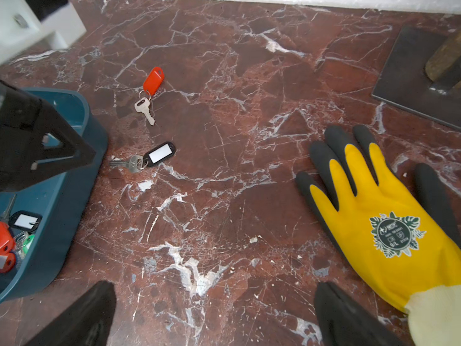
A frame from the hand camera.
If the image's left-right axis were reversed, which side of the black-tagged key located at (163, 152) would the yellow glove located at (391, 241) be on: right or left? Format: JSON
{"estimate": "left"}
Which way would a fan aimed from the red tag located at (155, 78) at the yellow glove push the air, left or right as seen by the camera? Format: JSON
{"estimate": "right"}
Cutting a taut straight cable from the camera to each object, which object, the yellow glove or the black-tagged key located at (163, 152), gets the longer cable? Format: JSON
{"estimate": "the black-tagged key"}
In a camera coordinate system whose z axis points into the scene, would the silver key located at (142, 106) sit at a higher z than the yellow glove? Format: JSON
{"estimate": "yes"}
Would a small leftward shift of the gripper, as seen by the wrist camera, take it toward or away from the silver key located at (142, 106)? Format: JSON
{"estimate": "toward"}
